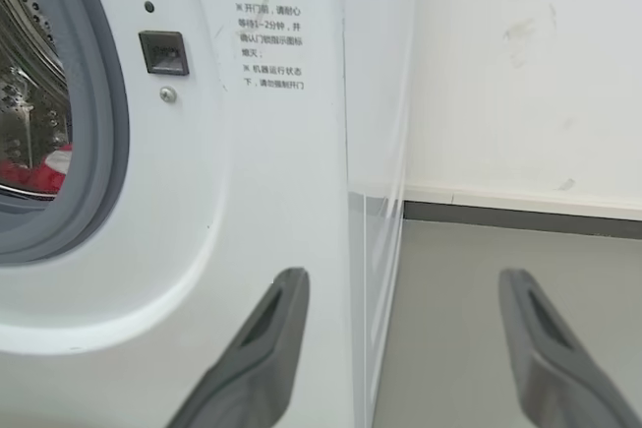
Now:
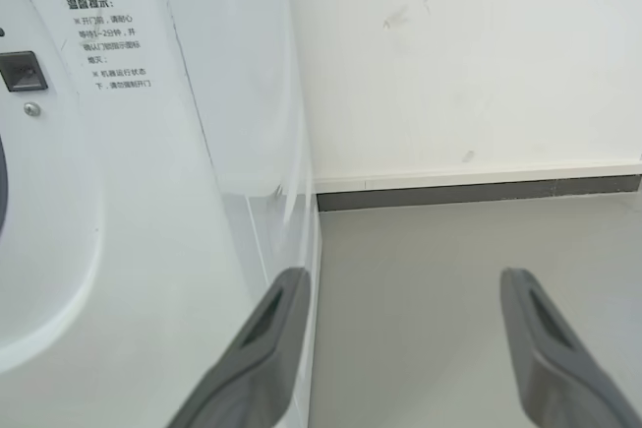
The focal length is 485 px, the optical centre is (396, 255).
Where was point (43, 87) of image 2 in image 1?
[184, 72]
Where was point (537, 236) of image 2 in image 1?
[631, 281]
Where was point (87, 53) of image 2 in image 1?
[242, 44]
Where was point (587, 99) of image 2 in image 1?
out of view
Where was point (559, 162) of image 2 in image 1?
out of view
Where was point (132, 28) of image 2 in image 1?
[297, 22]
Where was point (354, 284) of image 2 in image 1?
[429, 301]
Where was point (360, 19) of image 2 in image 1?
[481, 27]
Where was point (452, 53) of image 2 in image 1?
[572, 75]
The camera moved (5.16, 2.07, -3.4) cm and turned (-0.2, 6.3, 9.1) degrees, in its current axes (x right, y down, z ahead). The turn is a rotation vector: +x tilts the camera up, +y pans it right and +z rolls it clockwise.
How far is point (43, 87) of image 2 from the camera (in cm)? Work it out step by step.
Match in image 1: (184, 72)
Lens distortion: too large to triangulate
Depth ≈ 28.0 cm
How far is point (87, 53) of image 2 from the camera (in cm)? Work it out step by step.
Match in image 1: (242, 44)
Lens distortion: too large to triangulate
Depth ≈ 25.5 cm
